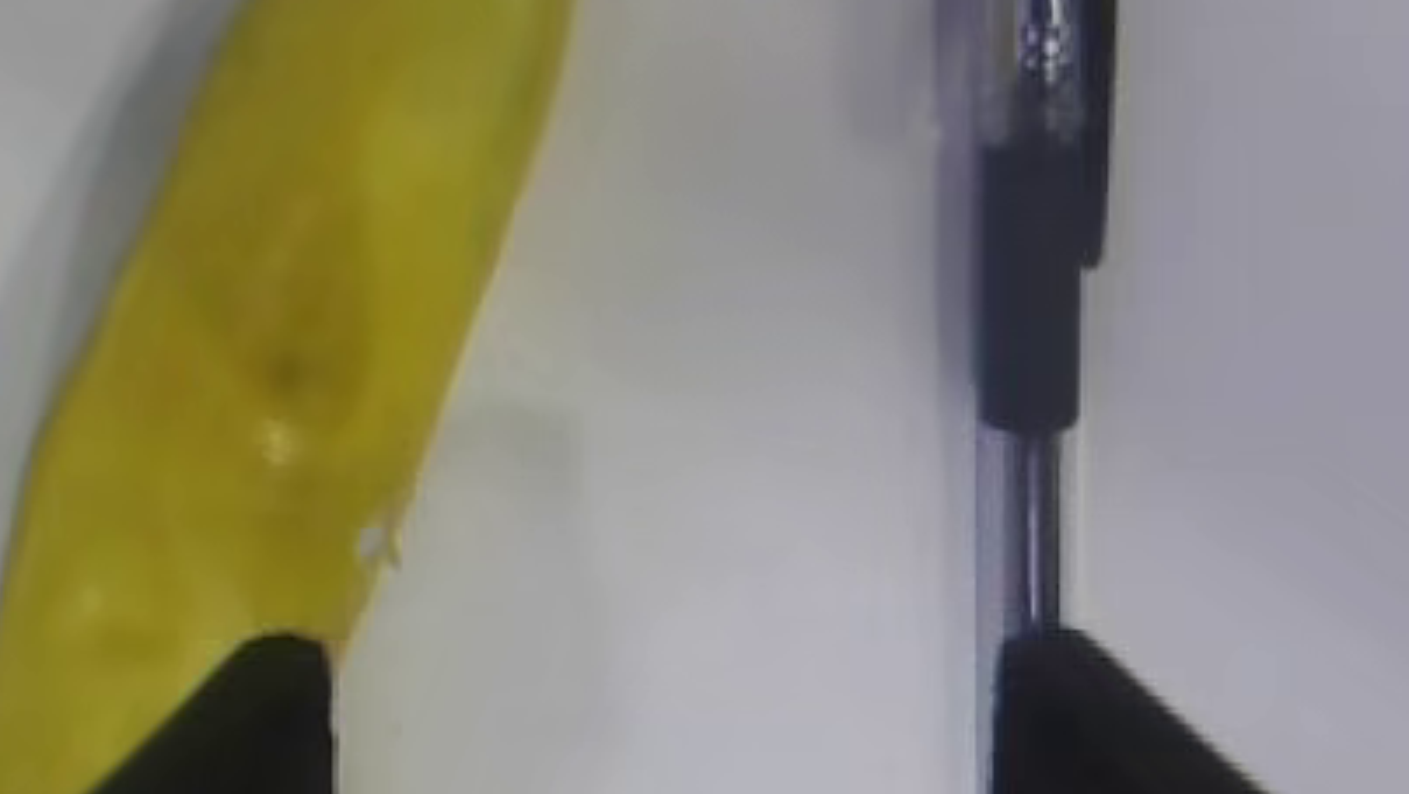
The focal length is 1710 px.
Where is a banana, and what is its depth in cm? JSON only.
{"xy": [295, 327], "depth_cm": 15.4}
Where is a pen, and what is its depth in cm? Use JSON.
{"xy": [1033, 222], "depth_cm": 17.4}
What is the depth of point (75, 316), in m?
0.189
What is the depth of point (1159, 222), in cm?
18.1
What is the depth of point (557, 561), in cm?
19.2
